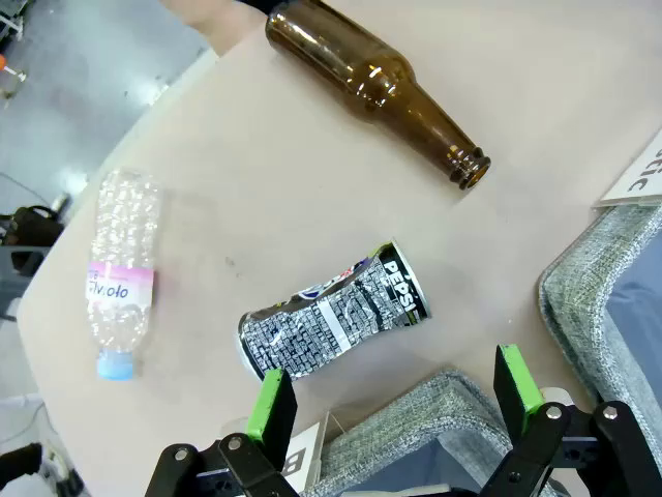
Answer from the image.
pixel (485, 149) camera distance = 23 centimetres
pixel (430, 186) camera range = 24 centimetres
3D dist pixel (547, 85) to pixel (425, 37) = 10 centimetres
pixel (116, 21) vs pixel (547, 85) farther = Pixel (116, 21)
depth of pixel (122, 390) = 28 centimetres
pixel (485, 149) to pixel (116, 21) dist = 188 centimetres
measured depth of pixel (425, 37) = 25 centimetres
